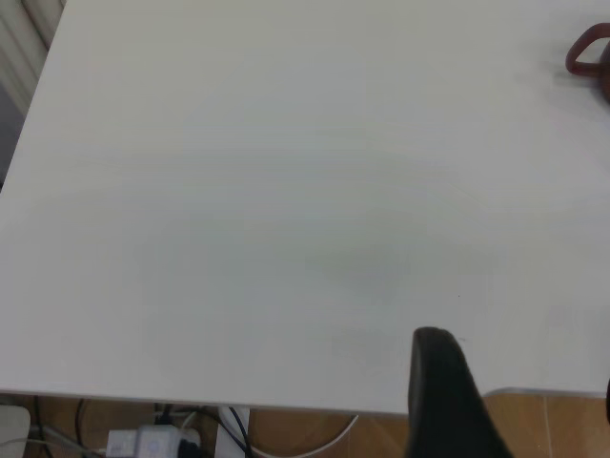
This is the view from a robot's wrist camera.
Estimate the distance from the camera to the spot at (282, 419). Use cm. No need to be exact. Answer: 115cm
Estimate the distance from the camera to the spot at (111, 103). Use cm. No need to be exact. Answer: 57cm
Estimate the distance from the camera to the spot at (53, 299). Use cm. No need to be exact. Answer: 49cm
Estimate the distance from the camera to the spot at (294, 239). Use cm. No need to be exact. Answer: 51cm
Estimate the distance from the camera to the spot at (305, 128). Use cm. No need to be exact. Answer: 56cm
